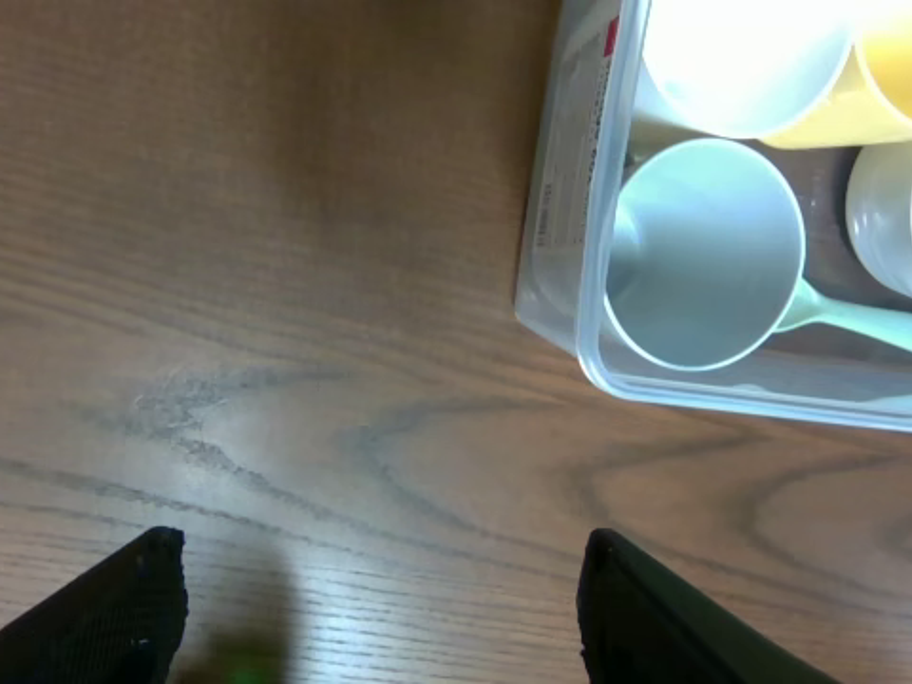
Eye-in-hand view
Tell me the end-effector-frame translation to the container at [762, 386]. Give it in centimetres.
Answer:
right: 13.9 cm, down: 3.8 cm, forward: 11.9 cm
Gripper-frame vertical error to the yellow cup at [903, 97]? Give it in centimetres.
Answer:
up: 5.5 cm
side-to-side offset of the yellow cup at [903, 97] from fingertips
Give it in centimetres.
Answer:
right: 19.1 cm
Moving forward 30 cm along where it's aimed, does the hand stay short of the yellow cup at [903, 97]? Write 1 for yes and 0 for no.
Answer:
0
